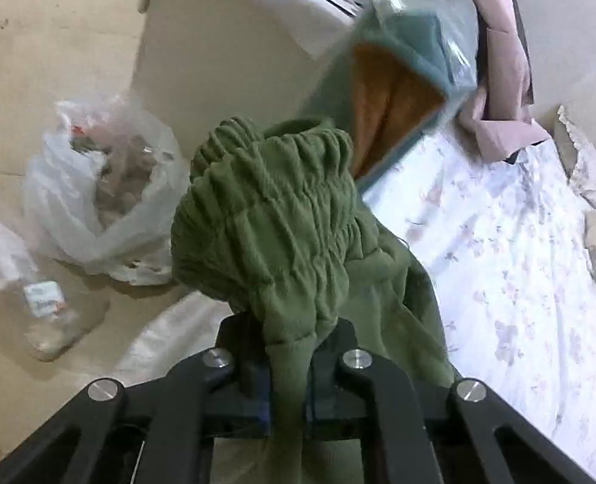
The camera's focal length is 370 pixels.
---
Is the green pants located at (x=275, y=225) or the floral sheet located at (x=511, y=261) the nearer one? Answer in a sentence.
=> Checking the green pants located at (x=275, y=225) against the floral sheet located at (x=511, y=261), the one with less depth is the green pants.
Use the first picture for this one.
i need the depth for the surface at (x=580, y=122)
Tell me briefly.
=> The surface at (x=580, y=122) is at a depth of 110.0 centimeters.
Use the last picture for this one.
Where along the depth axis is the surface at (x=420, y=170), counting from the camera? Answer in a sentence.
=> Looking through the camera, the surface at (x=420, y=170) is about 45.3 centimeters away.
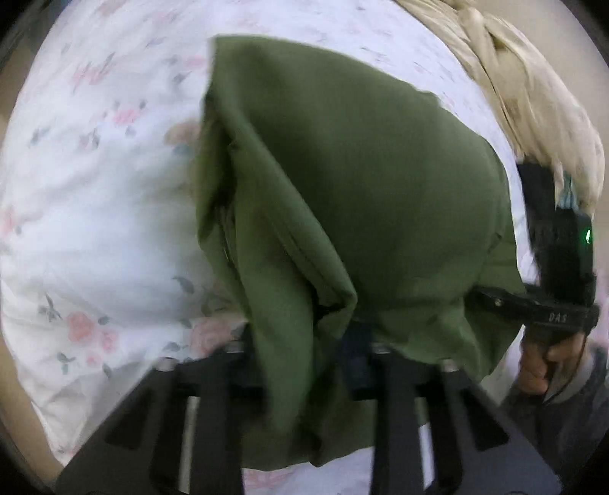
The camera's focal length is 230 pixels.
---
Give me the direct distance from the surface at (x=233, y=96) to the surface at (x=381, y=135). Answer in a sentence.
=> The actual distance between the surface at (x=233, y=96) and the surface at (x=381, y=135) is close to 6.0 centimeters.
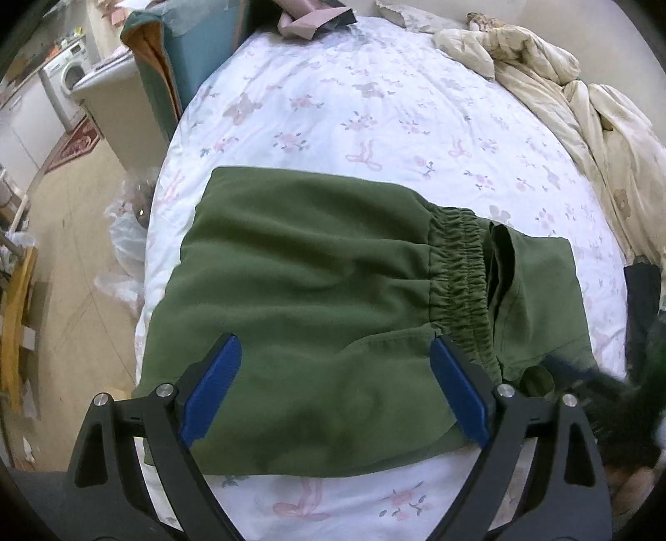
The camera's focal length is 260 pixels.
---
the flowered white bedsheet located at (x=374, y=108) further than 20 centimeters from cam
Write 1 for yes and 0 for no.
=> 1
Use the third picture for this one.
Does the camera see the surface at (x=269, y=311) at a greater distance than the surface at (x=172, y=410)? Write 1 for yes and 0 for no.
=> 1
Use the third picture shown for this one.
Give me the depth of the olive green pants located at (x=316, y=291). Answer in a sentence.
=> Relative to the camera, the olive green pants located at (x=316, y=291) sit at a depth of 17.6 centimeters.
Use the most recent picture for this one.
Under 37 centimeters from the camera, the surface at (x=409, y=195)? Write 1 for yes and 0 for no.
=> 1
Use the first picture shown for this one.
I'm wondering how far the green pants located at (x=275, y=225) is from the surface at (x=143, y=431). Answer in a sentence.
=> The straight-line distance between the surface at (x=143, y=431) and the green pants located at (x=275, y=225) is 5.8 centimeters.
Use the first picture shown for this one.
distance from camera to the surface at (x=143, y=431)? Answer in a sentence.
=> In camera coordinates, the surface at (x=143, y=431) has a depth of 6.5 centimeters.
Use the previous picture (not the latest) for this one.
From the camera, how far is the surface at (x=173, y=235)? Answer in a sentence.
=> In camera coordinates, the surface at (x=173, y=235) has a depth of 10.6 centimeters.
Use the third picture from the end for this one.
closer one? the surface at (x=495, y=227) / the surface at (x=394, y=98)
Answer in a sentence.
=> Between the surface at (x=495, y=227) and the surface at (x=394, y=98), the one more in the foreground is the surface at (x=394, y=98).
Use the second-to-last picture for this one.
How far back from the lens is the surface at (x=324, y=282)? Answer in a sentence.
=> As far as I can tell, the surface at (x=324, y=282) is 8.8 centimeters from the camera.
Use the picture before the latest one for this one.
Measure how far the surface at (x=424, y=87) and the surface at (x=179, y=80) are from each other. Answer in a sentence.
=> The surface at (x=179, y=80) lies at a distance from the surface at (x=424, y=87) of about 32.1 centimeters.
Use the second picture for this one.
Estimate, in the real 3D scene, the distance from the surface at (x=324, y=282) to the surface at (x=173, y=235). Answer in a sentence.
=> The vector from the surface at (x=324, y=282) to the surface at (x=173, y=235) has a length of 7.9 centimeters.
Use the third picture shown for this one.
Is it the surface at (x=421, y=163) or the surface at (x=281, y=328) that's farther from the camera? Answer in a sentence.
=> From the camera's viewpoint, the farther of the surface at (x=421, y=163) and the surface at (x=281, y=328) is the surface at (x=421, y=163).
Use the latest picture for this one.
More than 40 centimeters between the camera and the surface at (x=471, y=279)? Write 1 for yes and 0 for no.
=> 0
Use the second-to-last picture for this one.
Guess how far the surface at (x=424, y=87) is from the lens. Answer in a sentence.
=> The photo places the surface at (x=424, y=87) at a depth of 25.5 centimeters.
